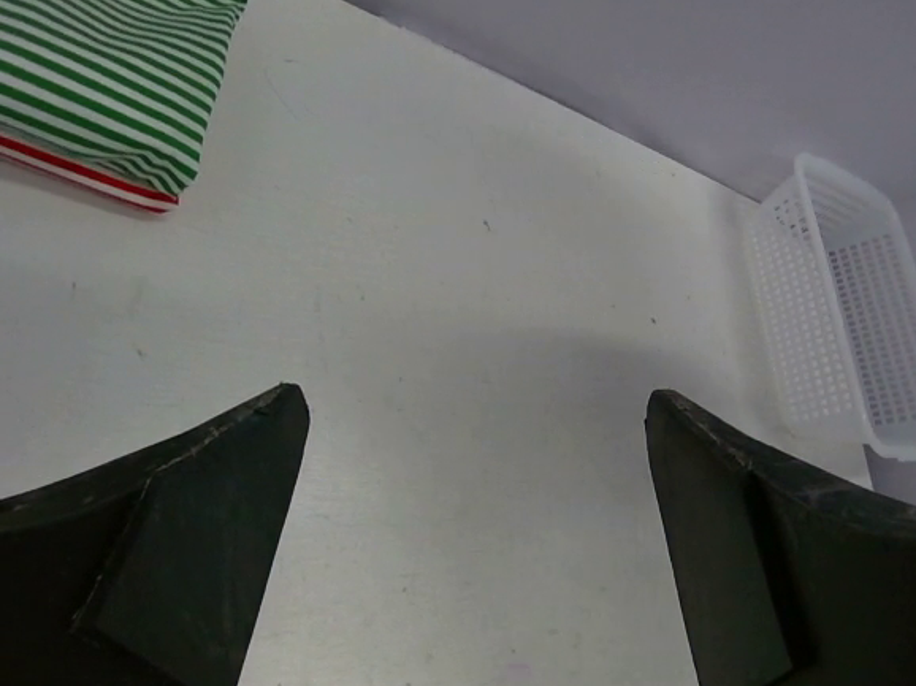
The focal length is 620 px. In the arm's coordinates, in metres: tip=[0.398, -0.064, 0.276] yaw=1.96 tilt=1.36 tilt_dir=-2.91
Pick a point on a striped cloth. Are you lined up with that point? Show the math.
Striped cloth: at (114, 32)
Where the gripper would land if lowered straight down: (212, 519)
Offset right in the image ~ -0.108 m
Offset up in the image ~ 0.235 m
Image right, in the arm's axes = (cos(yaw), sin(yaw)) = (cos(1.96), sin(1.96)) = (-0.379, 0.925)
Image up, in the arm's axes = (-sin(yaw), cos(yaw)) = (-0.925, -0.379)
Move = offset right * image right + offset up * image up = -0.108 * (-0.379, 0.925) + 0.235 * (-0.925, -0.379) = (-0.176, -0.189) m
Target = tip + move = (0.398, -0.064) + (-0.176, -0.189) = (0.222, -0.253) m
Length of the move = sqrt((-0.176)**2 + (-0.189)**2) = 0.258 m
Lined up (within 0.02 m)? 0.258 >= 0.02, so no
